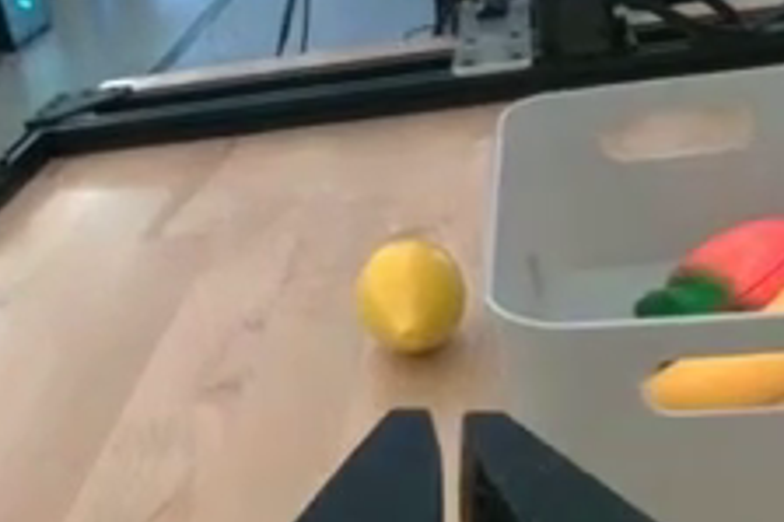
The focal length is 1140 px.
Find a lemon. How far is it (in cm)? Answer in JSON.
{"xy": [407, 278], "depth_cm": 43.9}
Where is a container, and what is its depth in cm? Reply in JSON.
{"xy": [642, 162], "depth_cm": 46.6}
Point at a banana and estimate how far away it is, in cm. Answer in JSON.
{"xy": [757, 380], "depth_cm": 32.8}
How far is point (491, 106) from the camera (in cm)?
71.5
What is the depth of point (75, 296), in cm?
56.4
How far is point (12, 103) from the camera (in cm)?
410.4
